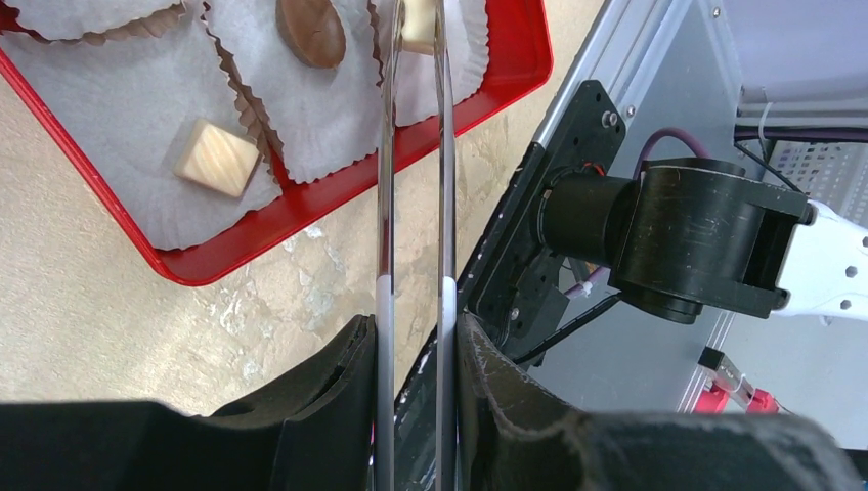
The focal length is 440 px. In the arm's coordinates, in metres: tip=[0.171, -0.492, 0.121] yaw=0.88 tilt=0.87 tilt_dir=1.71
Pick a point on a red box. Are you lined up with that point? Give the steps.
Red box: at (339, 195)
Where the gripper would land if lowered straight down: (296, 260)
Offset right in the image ≈ -0.003 m
Offset up in the image ≈ 0.039 m
Image right, in the arm's axes = (cos(yaw), sin(yaw)) = (cos(0.88), sin(0.88)) = (0.637, 0.771)
Image up, in the arm's axes = (-sin(yaw), cos(yaw)) = (-0.771, 0.637)
Move = offset right × image right + offset up × image up = -0.003 × (0.637, 0.771) + 0.039 × (-0.771, 0.637) = (-0.032, 0.023) m
New position = tip + move = (0.171, -0.492) + (-0.032, 0.023) = (0.139, -0.469) m
Distance to move = √((-0.032)² + 0.023²) = 0.039 m
Lined up (within 0.02 m)? 0.039 ≥ 0.02, so no
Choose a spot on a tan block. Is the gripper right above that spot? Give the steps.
Tan block: at (215, 158)
Where the gripper would land if lowered straight down: (296, 260)
Offset right in the image ≈ -0.039 m
Offset up in the image ≈ 0.053 m
Image right, in the arm's axes = (cos(yaw), sin(yaw)) = (cos(0.88), sin(0.88)) = (0.637, 0.771)
Image up, in the arm's axes = (-sin(yaw), cos(yaw)) = (-0.771, 0.637)
Move = offset right × image right + offset up × image up = -0.039 × (0.637, 0.771) + 0.053 × (-0.771, 0.637) = (-0.066, 0.004) m
New position = tip + move = (0.171, -0.492) + (-0.066, 0.004) = (0.105, -0.488) m
Distance to move = √((-0.066)² + 0.004²) = 0.066 m
Lined up (within 0.02 m)? 0.066 ≥ 0.02, so no
